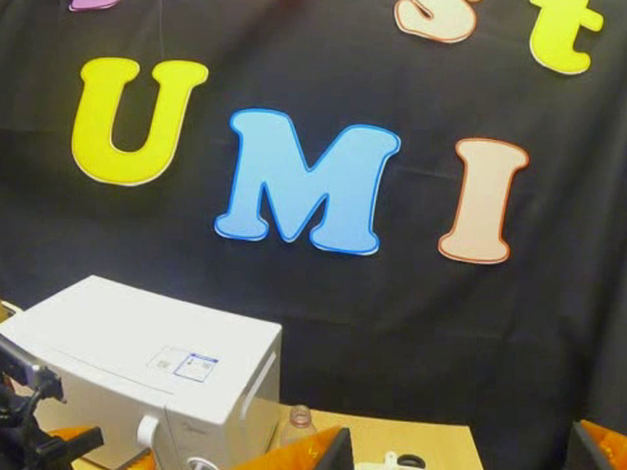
Need depth of the microwave located at (148, 376) from the camera. [cm] Answer in a sentence.
The distance between the lens and the microwave located at (148, 376) is 50.2 cm.
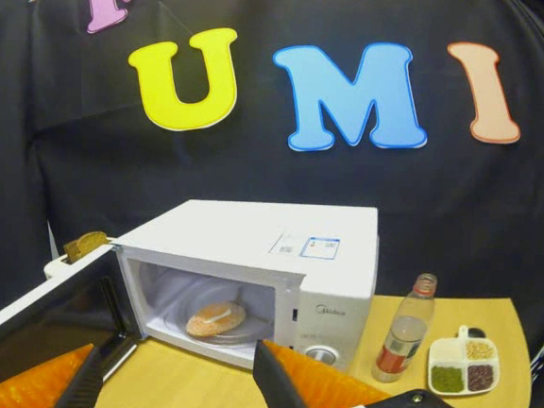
Need depth of the bottle located at (399, 340) from the camera. [cm] Answer in a sentence.
The distance between the lens and the bottle located at (399, 340) is 36.5 cm.
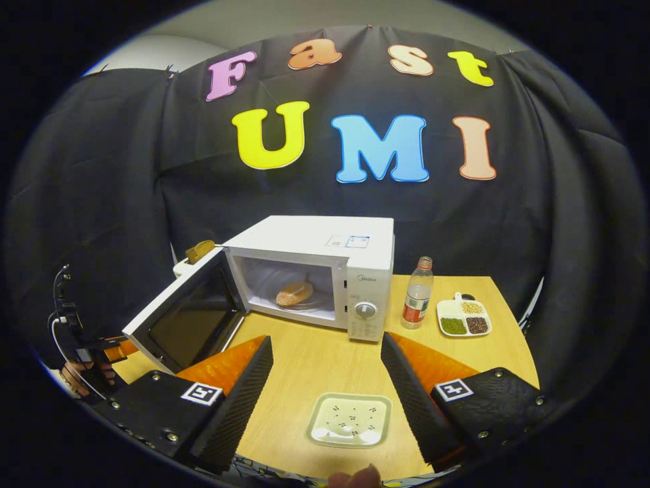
Need depth of the round golden bun located at (294, 293) from the camera. [cm] Answer in a sentence.
The distance between the lens and the round golden bun located at (294, 293) is 56.2 cm.
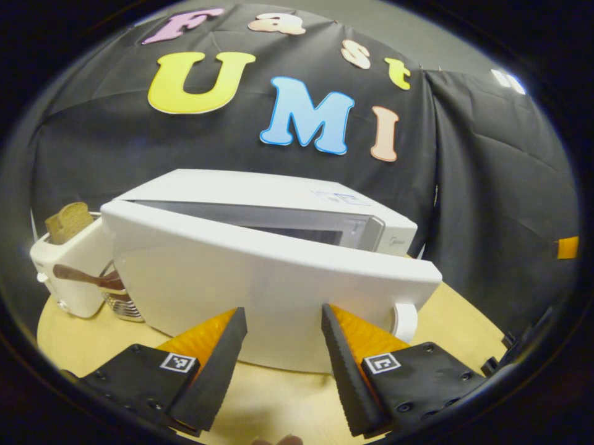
Need depth of the handle located at (405, 321) from the camera. [cm] Answer in a sentence.
The distance between the lens and the handle located at (405, 321) is 12.6 cm.
